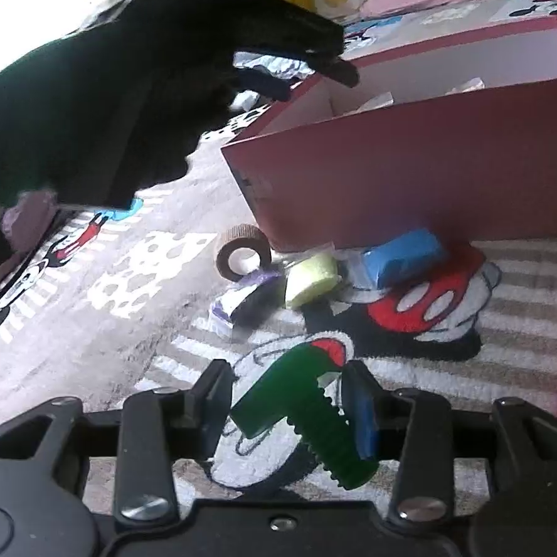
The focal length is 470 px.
Check this for me: is the yellow packet at (312, 281) narrower than 7.8 cm? Write 1 for yes and 0 for no.
Answer:
1
Camera directions only: what left/right, up/down and forward/back move takes the tape roll at (243, 253) to the blue packet at (403, 250)?
Answer:
11.3 cm right / 0.0 cm up / 9.4 cm back
Assuming the yellow packet at (312, 281) stays put, should the green toy bolt at (304, 411) be carried down or up in the picture to reach it?
Answer:
up
compared to the green toy bolt at (304, 411), is the blue packet at (403, 250) closer to or farther from the camera?
Answer:
farther
Relative to the blue packet at (403, 250), which way is the green toy bolt at (304, 411) in the photo: right or left?
Answer:
left
If the robot picked up the yellow packet at (312, 281), would it need to carry it left or right to reach the blue packet at (403, 250)?
Answer:
right
i need to know: does the yellow packet at (312, 281) go farther from the camera or closer to the camera when it's moved to the green toy bolt at (304, 411)?
Answer:
closer
